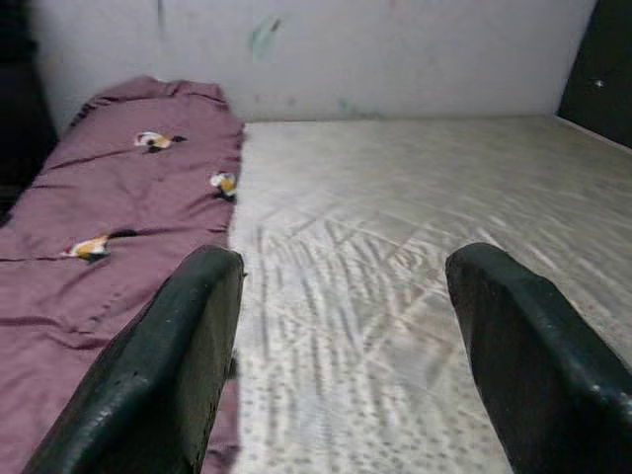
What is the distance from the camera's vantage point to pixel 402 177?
1.021m

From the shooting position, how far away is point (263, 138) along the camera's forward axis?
122.0 centimetres

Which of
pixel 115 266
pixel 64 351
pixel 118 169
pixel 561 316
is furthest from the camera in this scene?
pixel 118 169

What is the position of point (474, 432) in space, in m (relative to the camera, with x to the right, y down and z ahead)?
(0.181, 0.231, 0.464)

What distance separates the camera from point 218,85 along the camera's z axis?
4.238 feet

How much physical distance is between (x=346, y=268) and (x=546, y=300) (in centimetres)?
64.1

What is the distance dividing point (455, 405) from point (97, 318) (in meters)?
0.483

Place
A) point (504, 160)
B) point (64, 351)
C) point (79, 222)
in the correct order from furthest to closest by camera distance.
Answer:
point (504, 160), point (79, 222), point (64, 351)

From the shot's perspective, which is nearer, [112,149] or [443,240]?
[443,240]

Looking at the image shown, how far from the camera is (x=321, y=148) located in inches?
45.94

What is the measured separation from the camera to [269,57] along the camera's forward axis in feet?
4.183

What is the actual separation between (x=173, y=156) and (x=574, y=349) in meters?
1.053

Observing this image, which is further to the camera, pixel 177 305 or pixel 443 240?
pixel 443 240

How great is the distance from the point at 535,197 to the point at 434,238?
341 mm

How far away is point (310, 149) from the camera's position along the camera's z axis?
1.157m

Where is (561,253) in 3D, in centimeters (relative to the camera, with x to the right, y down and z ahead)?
(46.4, 4.0, 76.4)

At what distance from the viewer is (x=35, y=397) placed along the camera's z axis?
46.3cm

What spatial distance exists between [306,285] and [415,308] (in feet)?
0.582

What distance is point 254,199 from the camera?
903mm

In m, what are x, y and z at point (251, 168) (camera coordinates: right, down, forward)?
(-0.171, -0.165, 1.041)

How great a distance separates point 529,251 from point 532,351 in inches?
31.18

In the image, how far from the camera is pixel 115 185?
89.3 centimetres

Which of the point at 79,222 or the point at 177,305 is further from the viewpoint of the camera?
the point at 79,222
